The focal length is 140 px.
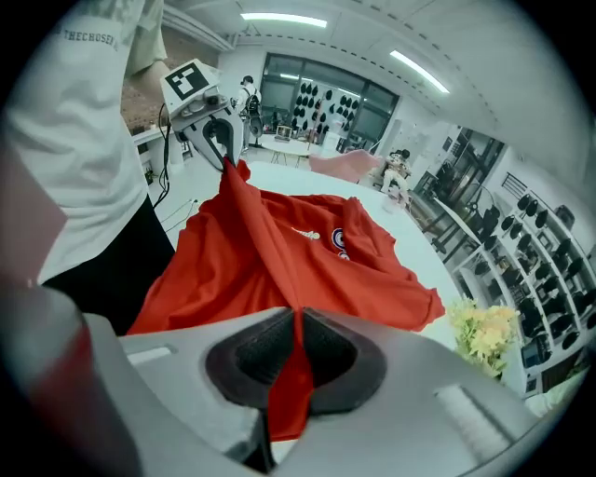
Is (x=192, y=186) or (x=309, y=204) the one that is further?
(x=192, y=186)

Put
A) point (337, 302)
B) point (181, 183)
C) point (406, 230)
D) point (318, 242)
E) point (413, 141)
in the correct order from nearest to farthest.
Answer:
1. point (337, 302)
2. point (318, 242)
3. point (406, 230)
4. point (181, 183)
5. point (413, 141)

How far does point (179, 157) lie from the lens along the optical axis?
1.699 metres

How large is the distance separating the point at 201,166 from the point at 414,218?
4414mm

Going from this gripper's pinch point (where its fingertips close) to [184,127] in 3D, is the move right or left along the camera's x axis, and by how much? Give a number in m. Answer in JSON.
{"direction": "left", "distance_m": 0.168}

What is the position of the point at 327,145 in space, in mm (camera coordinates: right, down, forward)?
(734, -2352, 3117)

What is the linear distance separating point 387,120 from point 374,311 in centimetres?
496.0

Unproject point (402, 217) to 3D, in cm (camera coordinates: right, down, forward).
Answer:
(37.2, -7.8, 43.0)

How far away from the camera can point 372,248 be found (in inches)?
8.59

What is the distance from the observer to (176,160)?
1701 millimetres

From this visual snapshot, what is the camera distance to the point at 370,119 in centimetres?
291.8

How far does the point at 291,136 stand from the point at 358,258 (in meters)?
4.253

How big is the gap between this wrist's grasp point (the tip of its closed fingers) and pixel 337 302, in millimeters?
81

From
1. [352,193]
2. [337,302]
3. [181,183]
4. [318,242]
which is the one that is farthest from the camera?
[181,183]

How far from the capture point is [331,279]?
0.173 m

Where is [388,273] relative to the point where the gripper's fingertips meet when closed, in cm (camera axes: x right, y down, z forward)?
(14.5, -0.1, 8.3)

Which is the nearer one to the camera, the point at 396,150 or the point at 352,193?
the point at 352,193

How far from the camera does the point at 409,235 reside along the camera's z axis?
1.188 feet

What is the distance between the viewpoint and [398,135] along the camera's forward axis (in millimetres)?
2599

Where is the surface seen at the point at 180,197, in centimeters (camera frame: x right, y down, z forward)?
(-146.7, -52.9, 141.5)

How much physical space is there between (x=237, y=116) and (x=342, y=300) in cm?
32.1

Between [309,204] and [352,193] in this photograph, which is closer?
[309,204]

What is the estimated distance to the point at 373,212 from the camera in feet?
1.302

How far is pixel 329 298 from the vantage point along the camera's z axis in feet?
0.531

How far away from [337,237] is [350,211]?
5.7cm

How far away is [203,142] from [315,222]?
23.2cm
